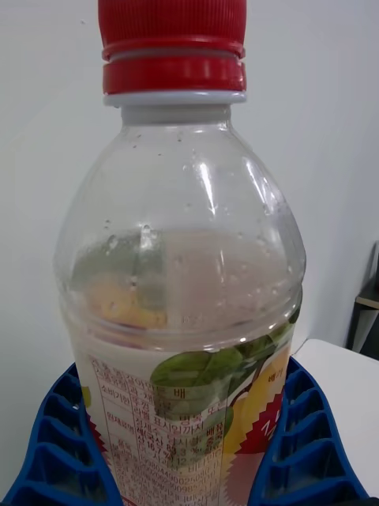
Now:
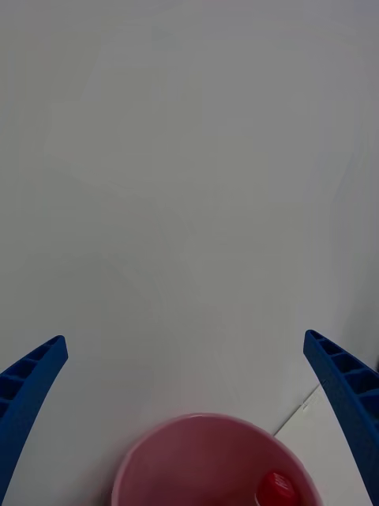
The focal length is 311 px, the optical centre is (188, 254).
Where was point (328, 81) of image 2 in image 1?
[305, 89]
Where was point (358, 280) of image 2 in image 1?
[332, 254]
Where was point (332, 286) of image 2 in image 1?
[311, 261]
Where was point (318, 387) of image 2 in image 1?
[301, 348]
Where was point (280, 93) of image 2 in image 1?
[268, 106]
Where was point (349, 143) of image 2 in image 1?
[322, 138]
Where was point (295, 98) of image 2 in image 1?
[279, 108]
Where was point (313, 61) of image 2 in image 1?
[292, 75]
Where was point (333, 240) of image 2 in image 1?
[311, 222]
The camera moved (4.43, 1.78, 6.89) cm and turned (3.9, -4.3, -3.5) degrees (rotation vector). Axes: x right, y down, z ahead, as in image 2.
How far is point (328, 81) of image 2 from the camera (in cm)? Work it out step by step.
Match in image 1: (305, 89)
Lens distortion: small
Corrected for the turn = (305, 89) rotated by (-3.9, 4.3, 3.5) degrees = (337, 118)
Shift in y = 118 − 81 = 37 px
Pixels from centre = 118 − 254 = -136 px
Depth = (focal length × move down − pixels from centre × move ahead) / shift = (311 × 1.78 − (-136) × 6.89) / 37 = (553.58 − (-937.04)) / 37 = 1490.62 / 37 = 40.3 cm
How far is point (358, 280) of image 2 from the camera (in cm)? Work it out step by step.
Match in image 1: (332, 254)
Lens distortion: small
Corrected for the turn = (332, 254) rotated by (-3.9, 4.3, 3.5) degrees = (361, 286)
Shift in y = 286 − 280 = 6 px, too small to triangulate
Depth ≈ 67.8 cm
